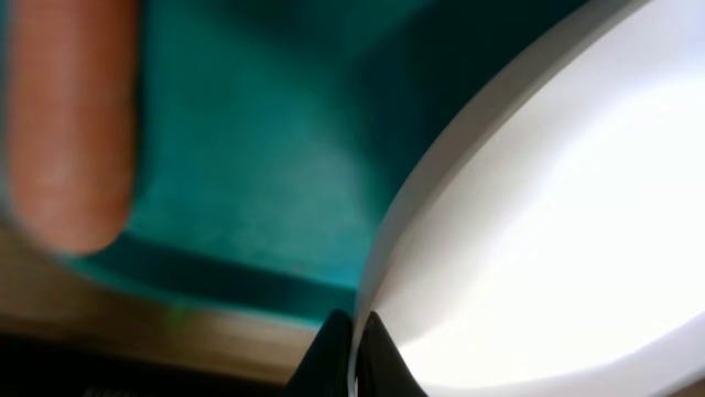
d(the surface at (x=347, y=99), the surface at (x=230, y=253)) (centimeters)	8.5
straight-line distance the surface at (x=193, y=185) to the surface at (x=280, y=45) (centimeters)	6.5
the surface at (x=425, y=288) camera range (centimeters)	10.8
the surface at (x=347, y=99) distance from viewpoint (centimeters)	11.6
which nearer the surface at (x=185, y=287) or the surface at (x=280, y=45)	surface at (x=280, y=45)
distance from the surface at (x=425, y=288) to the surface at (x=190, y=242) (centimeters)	10.2
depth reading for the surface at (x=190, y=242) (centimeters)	15.3
